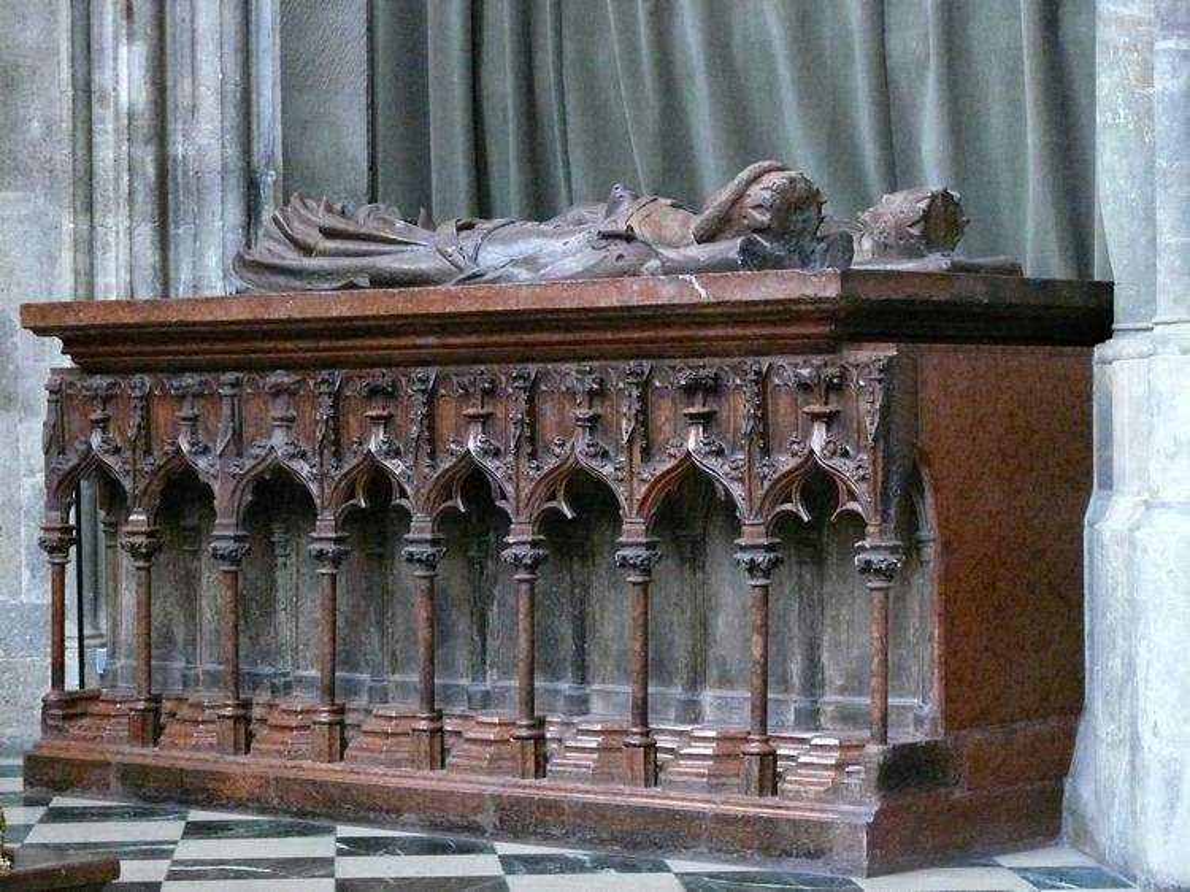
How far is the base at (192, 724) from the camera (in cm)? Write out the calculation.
Edges: (159, 739), (217, 739)
Actual span: about 16.5 cm
Span in pixels = 217 - 159 = 58 px
Focal length: about 3460 px
Distance from the camera = focal length * actual span / span in pixels = 3460 * 16.5 / 58 = 984.3 cm
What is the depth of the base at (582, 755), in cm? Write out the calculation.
Edges: (548, 762), (625, 762)
Actual span: about 20.2 cm
Span in pixels = 625 - 548 = 77 px
Distance from the camera = focal length * actual span / span in pixels = 3460 * 20.2 / 77 = 907.7 cm
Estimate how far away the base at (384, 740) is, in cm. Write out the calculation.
Edges: (345, 750), (412, 750)
Actual span: about 17.9 cm
Span in pixels = 412 - 345 = 67 px
Distance from the camera = focal length * actual span / span in pixels = 3460 * 17.9 / 67 = 924.4 cm
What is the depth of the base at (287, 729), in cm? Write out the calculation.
Edges: (252, 743), (312, 743)
Actual span: about 18.3 cm
Span in pixels = 312 - 252 = 60 px
Distance from the camera = focal length * actual span / span in pixels = 3460 * 18.3 / 60 = 1055.3 cm
